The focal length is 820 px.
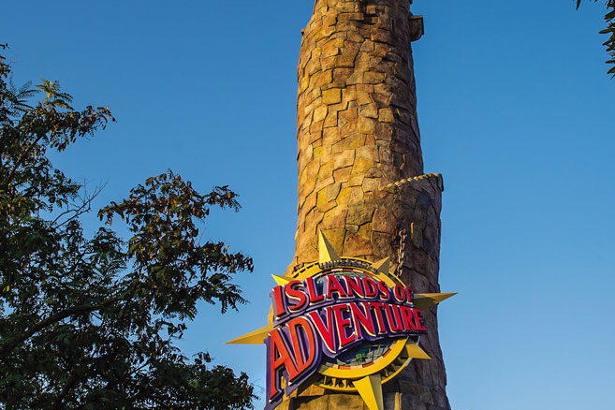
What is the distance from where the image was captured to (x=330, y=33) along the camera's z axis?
20.9 meters

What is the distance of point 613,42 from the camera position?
1259 centimetres

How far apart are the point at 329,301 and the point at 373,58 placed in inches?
282

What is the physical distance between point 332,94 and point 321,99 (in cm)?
30

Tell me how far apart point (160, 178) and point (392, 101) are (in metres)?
6.23

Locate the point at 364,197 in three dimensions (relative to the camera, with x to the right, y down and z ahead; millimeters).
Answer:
(1246, -152, 17954)

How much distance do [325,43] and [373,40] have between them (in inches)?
48.1

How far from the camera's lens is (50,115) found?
58.6 feet

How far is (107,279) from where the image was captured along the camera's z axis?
1775 centimetres

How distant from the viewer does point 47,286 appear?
1625cm

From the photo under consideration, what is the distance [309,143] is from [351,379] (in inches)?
259

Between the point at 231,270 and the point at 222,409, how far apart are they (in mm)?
3081

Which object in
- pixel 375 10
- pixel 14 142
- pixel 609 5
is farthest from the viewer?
pixel 375 10

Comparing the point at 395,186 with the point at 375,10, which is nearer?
the point at 395,186

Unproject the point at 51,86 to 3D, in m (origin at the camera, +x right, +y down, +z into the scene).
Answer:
(-5.70, -2.63, 18.08)

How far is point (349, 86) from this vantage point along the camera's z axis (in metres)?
19.9

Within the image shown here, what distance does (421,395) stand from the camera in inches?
619

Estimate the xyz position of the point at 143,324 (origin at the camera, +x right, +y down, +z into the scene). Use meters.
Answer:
(-3.31, 2.41, 16.40)

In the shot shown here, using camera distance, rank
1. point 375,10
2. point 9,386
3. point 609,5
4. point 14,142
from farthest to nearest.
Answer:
point 375,10 > point 14,142 > point 9,386 > point 609,5

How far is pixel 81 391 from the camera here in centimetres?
1607

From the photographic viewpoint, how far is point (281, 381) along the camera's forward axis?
15.8 m

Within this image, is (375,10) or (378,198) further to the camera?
(375,10)

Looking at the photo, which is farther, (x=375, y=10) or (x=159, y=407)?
(x=375, y=10)
